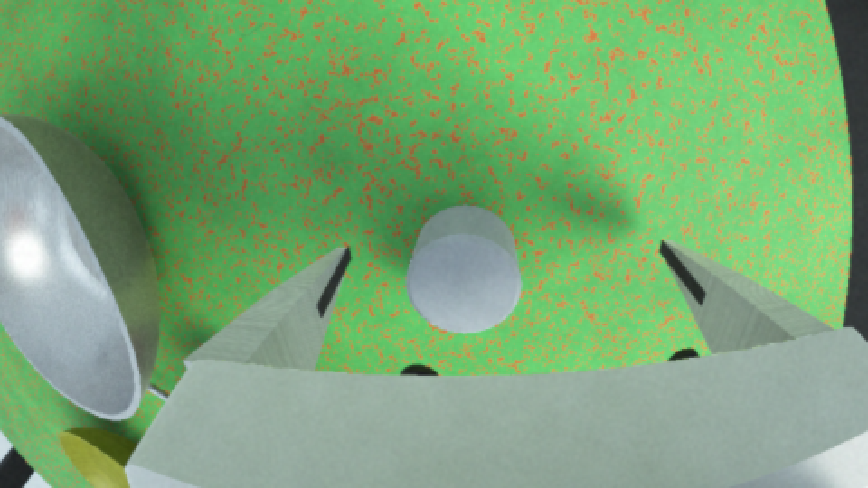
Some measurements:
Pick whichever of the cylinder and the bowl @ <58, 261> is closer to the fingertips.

The cylinder

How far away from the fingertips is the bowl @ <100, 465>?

379 mm

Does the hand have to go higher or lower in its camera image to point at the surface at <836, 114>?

Up

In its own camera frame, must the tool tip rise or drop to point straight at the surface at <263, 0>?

Up

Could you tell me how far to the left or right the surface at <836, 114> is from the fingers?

126 mm right

